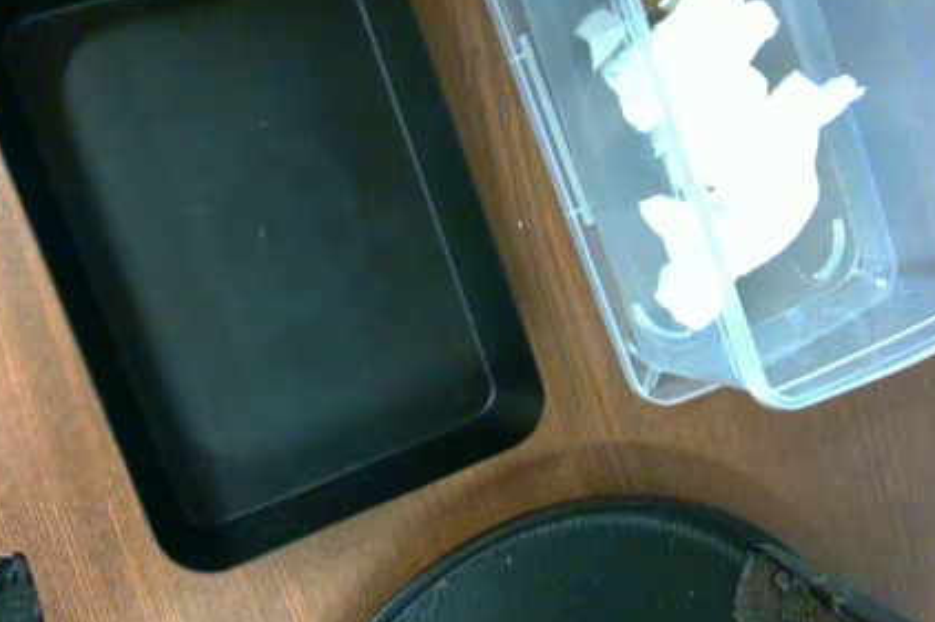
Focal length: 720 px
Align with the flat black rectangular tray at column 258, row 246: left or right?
Left, that's it.
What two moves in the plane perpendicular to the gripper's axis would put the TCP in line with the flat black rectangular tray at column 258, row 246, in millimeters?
You'd move 65 mm left and 42 mm down.
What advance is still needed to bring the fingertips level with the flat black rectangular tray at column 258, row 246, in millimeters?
Close to 259 mm.
